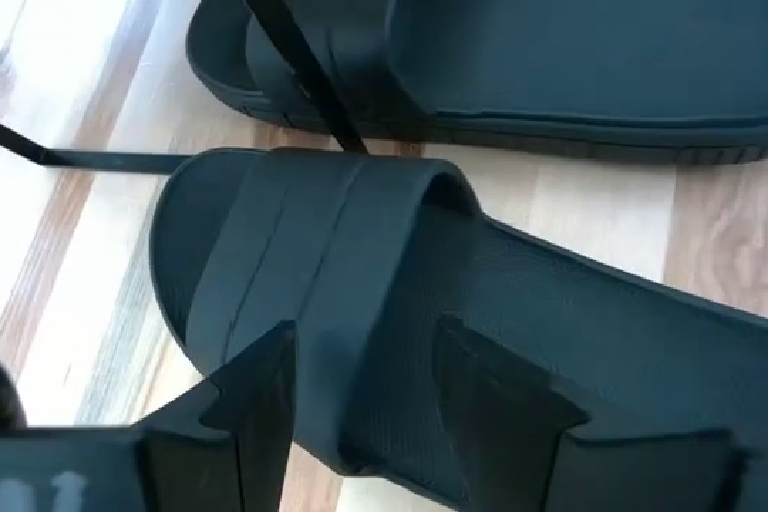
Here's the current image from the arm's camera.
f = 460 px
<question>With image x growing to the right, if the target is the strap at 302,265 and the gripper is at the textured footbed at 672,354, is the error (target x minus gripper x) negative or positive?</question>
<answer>Negative.</answer>
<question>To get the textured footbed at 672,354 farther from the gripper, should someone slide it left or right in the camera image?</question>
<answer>Right.</answer>
